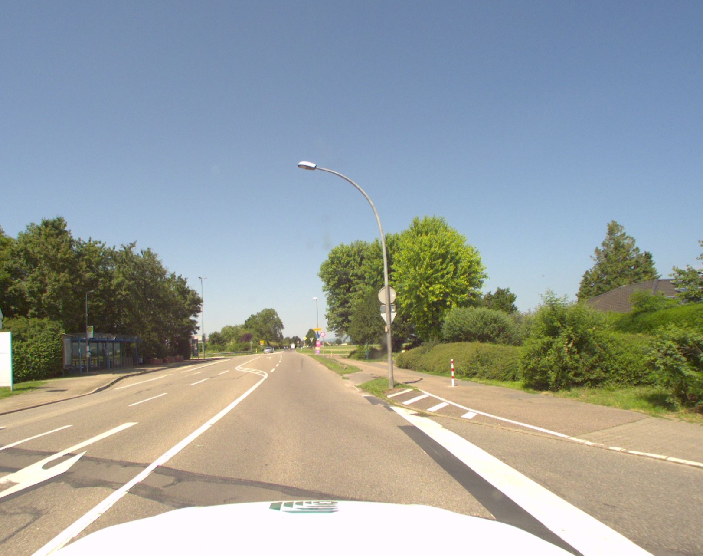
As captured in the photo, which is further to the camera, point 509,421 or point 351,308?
point 351,308

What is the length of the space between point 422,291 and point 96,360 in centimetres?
2769

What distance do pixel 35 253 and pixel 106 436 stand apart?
73.9 ft

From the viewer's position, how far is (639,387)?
39.8ft

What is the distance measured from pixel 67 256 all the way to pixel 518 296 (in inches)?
1735

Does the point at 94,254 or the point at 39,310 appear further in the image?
the point at 94,254

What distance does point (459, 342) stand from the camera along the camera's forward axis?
2204 cm

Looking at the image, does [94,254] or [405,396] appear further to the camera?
[94,254]

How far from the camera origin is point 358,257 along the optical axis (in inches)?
2078

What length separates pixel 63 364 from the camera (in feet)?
72.5

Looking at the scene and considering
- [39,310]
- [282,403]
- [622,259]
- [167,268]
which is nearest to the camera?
[282,403]

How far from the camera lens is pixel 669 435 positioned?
6.80 metres

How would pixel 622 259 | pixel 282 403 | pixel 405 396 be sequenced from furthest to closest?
pixel 622 259, pixel 405 396, pixel 282 403

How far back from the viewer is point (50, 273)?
23.6 meters

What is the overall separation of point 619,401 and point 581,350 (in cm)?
250

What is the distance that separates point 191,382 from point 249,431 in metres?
12.2

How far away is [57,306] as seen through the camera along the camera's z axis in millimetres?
23591

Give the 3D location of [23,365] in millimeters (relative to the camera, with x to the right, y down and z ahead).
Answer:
(-18050, 4622, 20646)

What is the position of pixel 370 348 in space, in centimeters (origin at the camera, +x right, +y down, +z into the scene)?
(202, 801, 4812)

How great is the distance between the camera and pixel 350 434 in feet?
22.7

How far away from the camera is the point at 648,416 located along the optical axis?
27.7ft

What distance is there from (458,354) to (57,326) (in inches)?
887

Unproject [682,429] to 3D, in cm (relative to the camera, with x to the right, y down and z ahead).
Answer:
(530, 246, 726)
